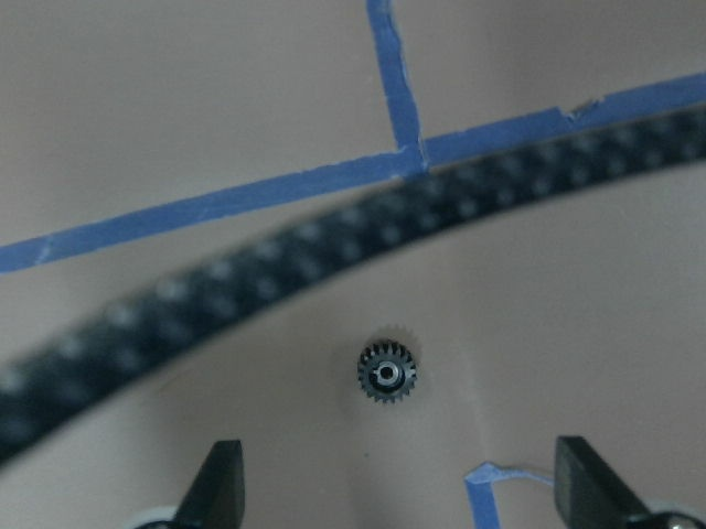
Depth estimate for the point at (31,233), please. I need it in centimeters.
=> 19 centimeters
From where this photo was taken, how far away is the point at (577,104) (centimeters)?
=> 18 centimeters
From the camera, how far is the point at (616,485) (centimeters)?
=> 12 centimeters
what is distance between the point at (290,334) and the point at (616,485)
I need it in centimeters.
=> 12 centimeters
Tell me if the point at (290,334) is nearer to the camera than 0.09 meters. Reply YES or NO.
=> NO
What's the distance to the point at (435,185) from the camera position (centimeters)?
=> 18 centimeters
